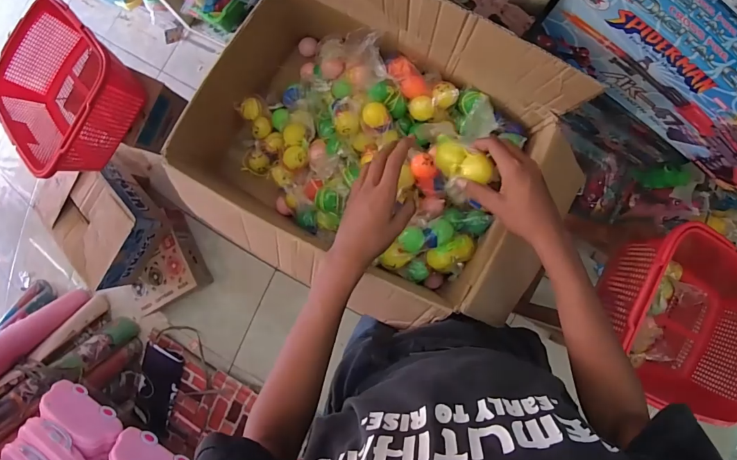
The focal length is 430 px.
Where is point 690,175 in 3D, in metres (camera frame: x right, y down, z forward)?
(0.678, -0.106, 0.713)

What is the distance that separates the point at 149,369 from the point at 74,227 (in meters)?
0.586

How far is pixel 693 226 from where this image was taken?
1.677ft

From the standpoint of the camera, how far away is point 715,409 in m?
0.574

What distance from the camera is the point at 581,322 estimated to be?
0.396m

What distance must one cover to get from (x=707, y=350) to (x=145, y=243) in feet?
5.007

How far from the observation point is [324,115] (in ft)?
2.249

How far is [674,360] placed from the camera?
716mm

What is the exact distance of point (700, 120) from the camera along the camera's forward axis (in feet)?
1.369

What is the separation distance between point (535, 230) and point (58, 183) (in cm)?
136.6

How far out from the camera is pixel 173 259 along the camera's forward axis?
1320 mm

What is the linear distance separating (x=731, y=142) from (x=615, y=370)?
34.4 cm

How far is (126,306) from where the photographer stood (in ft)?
4.812

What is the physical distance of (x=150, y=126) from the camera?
0.891 meters

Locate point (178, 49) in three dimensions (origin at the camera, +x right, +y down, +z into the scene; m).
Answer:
(-0.750, -0.660, 1.412)

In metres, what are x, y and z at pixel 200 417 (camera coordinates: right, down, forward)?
(-0.639, 0.691, 1.385)
